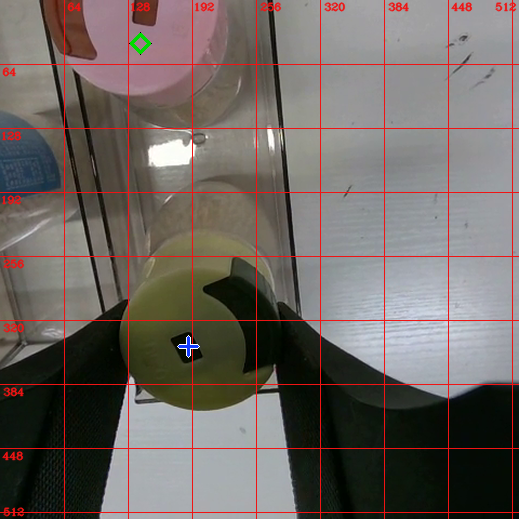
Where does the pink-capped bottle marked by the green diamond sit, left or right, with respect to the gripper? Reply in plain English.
To line up with the pink-capped bottle marked by the green diamond, the gripper must shift left.
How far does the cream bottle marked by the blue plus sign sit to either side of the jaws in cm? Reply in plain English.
The TCP must translate sideways to align with the cream bottle marked by the blue plus sign, by 0.2 centimetres left.
